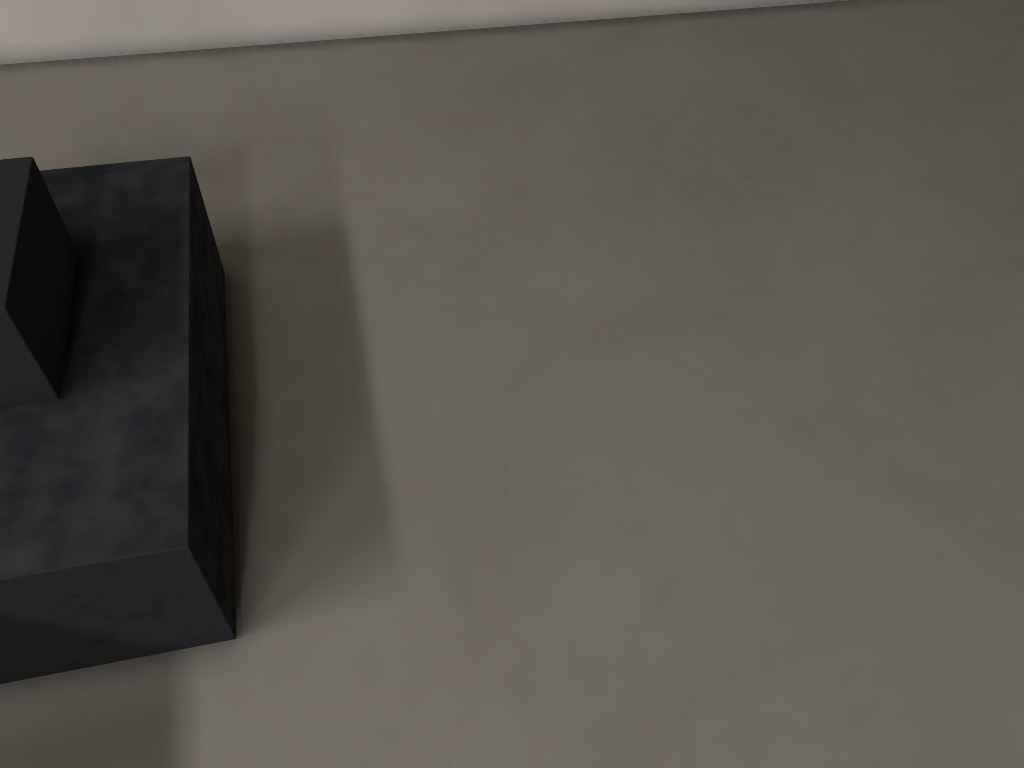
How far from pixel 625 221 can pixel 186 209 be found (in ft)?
2.32

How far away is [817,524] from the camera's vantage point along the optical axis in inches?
43.49

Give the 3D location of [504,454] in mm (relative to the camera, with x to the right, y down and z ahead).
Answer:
(-10, 94, 1150)

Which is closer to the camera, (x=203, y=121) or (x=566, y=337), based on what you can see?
(x=566, y=337)

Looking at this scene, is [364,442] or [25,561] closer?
[25,561]

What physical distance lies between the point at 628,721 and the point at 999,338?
2.801 feet

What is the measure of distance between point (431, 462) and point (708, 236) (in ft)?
2.09

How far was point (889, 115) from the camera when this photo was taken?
5.542 feet

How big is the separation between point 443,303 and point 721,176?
0.59m

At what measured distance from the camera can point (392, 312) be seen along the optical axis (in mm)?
1301

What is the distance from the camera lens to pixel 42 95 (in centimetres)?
160.2

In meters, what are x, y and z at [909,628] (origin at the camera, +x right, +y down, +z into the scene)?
(0.471, 0.290, 1.022)

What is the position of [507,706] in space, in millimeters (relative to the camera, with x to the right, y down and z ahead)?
(-5, 353, 943)

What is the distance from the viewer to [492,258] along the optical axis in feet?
4.54

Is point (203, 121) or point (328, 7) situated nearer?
point (203, 121)

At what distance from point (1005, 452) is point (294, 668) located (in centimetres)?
97.8

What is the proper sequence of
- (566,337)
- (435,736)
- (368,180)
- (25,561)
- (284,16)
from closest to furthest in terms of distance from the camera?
(25,561) < (435,736) < (566,337) < (368,180) < (284,16)

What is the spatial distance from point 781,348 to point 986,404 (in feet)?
0.97

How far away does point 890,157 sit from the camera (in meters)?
1.60

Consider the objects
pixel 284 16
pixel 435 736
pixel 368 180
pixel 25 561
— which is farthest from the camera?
pixel 284 16

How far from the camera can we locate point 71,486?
83.9 cm

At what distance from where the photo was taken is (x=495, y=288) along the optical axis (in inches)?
52.86

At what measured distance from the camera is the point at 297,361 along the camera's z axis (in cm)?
123.3
